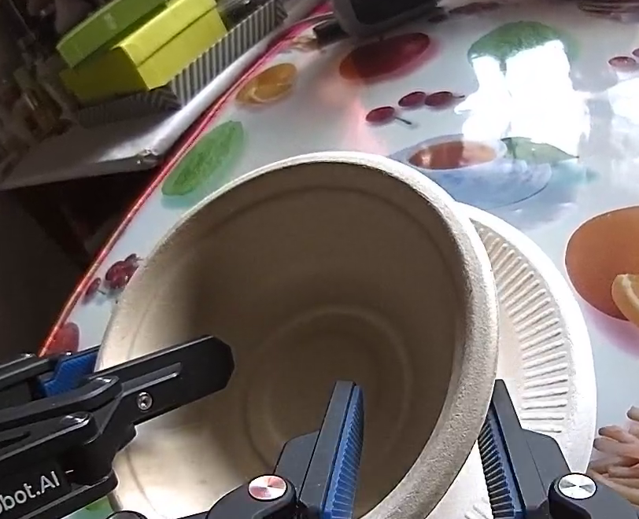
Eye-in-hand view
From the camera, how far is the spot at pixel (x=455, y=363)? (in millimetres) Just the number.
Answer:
99
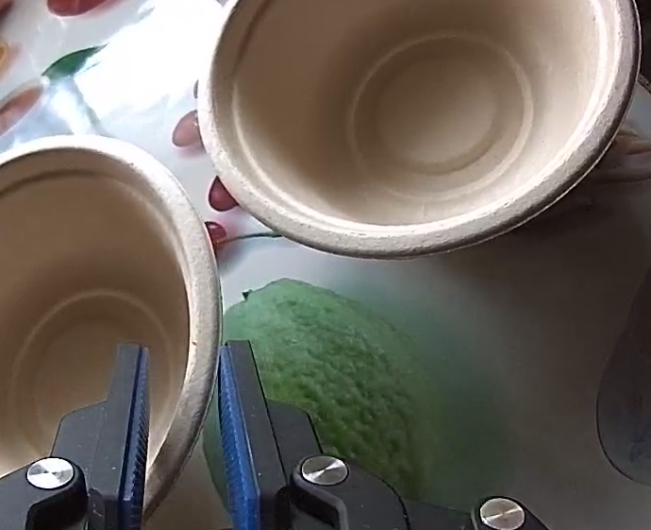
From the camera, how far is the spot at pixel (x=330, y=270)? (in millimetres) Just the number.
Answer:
192
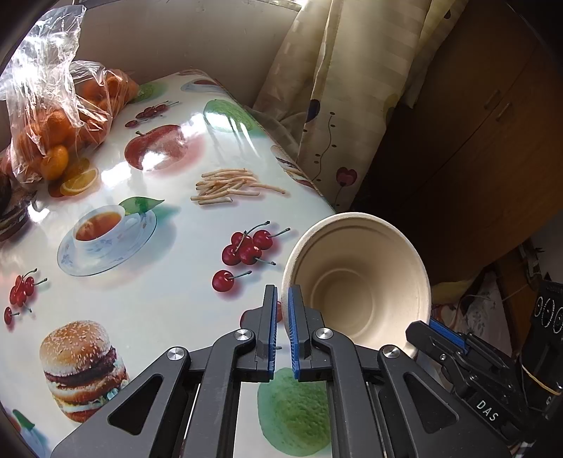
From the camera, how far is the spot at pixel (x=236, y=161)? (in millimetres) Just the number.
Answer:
227
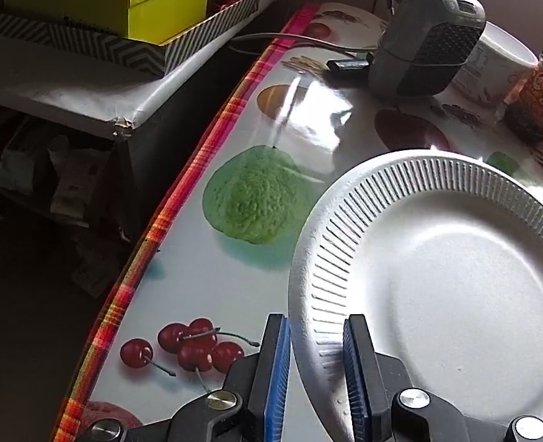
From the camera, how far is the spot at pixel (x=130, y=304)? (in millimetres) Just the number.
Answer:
214
